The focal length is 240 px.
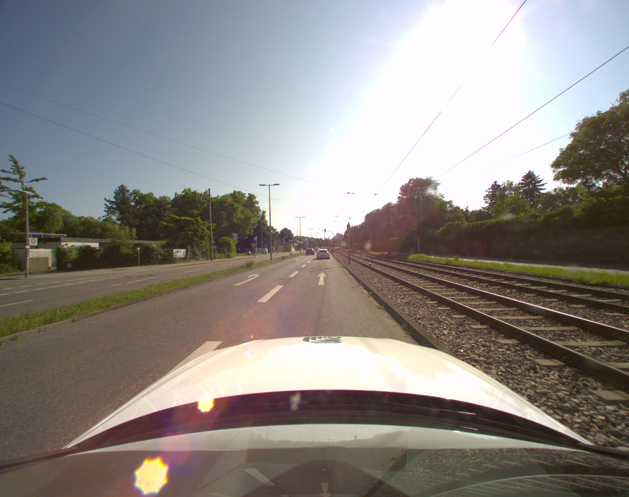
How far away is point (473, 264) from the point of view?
47.7 ft

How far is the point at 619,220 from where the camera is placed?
11.6 m

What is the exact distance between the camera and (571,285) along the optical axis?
286 inches

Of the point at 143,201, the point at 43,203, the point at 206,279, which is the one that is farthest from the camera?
the point at 143,201

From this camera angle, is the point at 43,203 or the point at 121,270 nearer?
the point at 121,270

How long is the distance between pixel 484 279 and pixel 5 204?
43929 mm

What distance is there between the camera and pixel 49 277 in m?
18.2

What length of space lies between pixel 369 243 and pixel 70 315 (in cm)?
7307

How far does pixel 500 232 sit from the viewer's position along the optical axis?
1947cm

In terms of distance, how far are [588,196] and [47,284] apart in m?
29.9

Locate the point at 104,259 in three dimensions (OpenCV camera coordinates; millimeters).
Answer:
(-21475, 1188, 23600)

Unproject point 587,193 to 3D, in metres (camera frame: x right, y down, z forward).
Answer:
(15.31, -3.02, 13.44)

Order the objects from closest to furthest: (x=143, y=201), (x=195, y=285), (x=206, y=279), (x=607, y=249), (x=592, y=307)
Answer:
(x=592, y=307)
(x=195, y=285)
(x=206, y=279)
(x=607, y=249)
(x=143, y=201)

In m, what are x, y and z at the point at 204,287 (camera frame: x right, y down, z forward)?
(-4.70, 1.63, 9.70)

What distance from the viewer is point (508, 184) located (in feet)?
155

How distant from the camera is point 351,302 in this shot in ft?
21.5

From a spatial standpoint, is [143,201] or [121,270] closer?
[121,270]

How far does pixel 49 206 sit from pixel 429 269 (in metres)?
42.0

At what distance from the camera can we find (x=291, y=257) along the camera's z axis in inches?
1447

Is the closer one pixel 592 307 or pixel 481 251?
pixel 592 307

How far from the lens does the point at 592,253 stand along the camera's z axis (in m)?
13.2

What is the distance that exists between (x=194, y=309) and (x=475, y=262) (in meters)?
16.4

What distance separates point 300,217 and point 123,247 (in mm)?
35230
